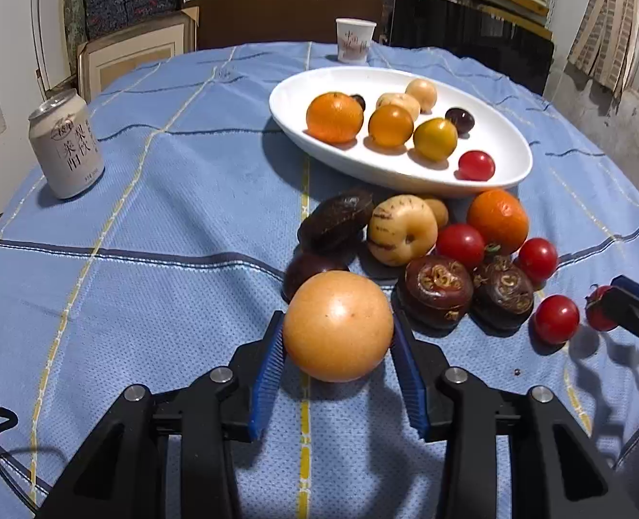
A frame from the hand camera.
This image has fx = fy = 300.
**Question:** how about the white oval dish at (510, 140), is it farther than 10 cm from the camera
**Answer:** yes

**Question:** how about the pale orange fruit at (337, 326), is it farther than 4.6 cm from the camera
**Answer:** yes

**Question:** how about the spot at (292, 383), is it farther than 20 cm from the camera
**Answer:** no

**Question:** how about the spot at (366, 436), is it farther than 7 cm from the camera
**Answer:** yes

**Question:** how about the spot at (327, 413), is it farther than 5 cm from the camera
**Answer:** yes

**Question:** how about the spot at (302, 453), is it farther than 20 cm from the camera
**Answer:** no

